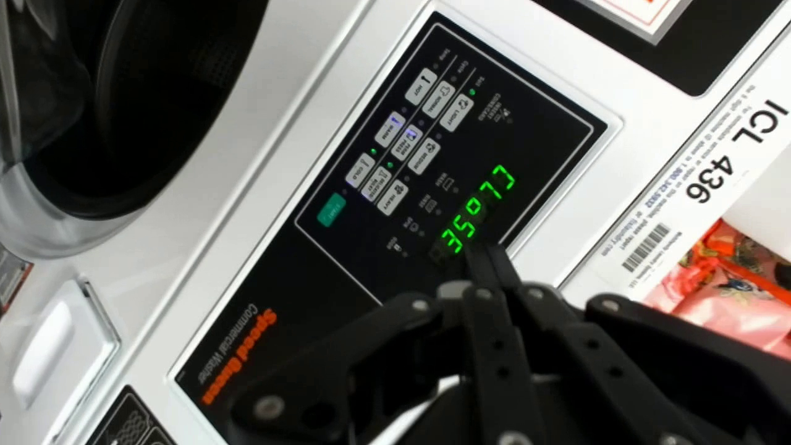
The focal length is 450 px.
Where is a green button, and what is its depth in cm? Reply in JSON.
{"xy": [334, 206], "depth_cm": 31.5}
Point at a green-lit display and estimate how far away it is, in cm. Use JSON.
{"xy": [460, 230], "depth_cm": 28.6}
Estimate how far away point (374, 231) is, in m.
0.304
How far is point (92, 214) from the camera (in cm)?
47.0
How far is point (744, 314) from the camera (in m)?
0.275
